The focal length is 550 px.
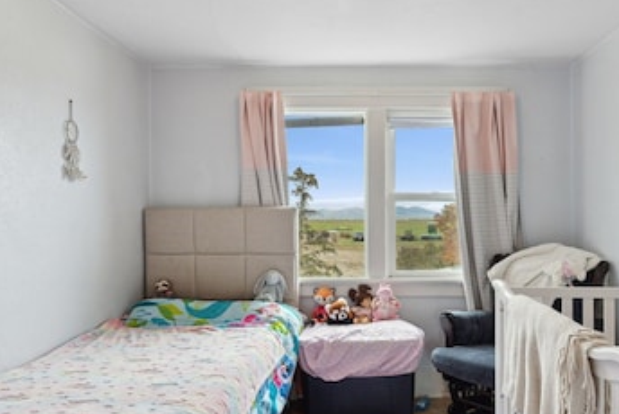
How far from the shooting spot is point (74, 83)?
2963 millimetres

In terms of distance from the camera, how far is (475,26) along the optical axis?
9.73 feet

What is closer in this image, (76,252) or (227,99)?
(76,252)

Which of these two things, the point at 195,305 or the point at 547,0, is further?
the point at 195,305

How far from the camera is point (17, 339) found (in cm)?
244

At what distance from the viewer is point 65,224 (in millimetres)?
2849

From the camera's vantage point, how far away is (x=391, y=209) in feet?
12.9

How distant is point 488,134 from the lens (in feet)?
12.2

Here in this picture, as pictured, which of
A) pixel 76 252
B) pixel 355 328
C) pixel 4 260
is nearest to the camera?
pixel 4 260

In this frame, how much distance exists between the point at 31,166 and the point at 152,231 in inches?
51.6

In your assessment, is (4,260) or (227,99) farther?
(227,99)

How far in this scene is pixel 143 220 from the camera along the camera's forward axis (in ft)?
12.6

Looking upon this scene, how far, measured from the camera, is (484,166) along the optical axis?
3741mm

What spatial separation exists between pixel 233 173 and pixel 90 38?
48.9 inches

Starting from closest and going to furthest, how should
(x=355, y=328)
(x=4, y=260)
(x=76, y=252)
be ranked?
(x=4, y=260), (x=76, y=252), (x=355, y=328)

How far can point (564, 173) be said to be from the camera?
3773 mm

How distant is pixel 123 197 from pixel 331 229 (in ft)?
4.64

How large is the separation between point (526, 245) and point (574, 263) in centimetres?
57

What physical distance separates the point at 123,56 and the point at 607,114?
2.97 meters

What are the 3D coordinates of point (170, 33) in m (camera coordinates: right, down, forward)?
(-0.78, -0.98, 3.19)

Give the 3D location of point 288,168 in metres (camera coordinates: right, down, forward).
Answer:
(-0.14, -0.27, 3.96)

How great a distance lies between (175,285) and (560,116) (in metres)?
2.88

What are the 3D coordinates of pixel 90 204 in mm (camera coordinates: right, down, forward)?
(-1191, -13, 3105)
